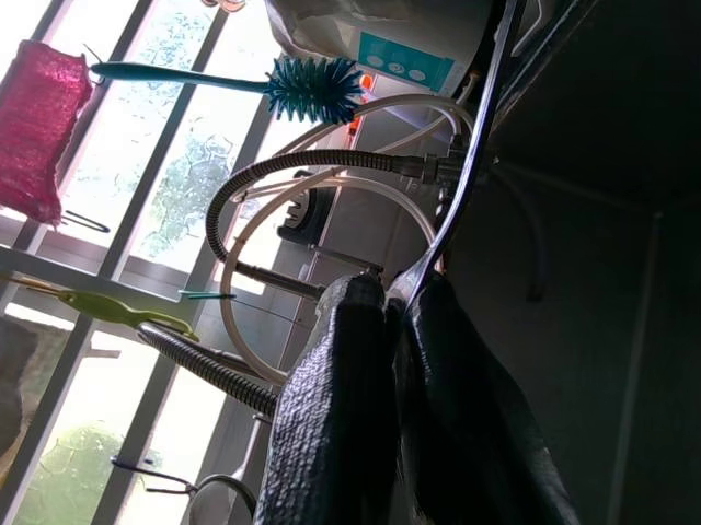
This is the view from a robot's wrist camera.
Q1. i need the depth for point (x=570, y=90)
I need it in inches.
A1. 13.7 in.

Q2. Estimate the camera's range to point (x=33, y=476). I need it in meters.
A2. 0.500 m.

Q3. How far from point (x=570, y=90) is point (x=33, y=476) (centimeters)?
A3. 67.7 cm.

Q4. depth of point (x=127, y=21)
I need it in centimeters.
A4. 58.6 cm.

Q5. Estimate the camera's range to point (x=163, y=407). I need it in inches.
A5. 19.5 in.

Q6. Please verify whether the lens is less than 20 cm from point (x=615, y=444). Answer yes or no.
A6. No.

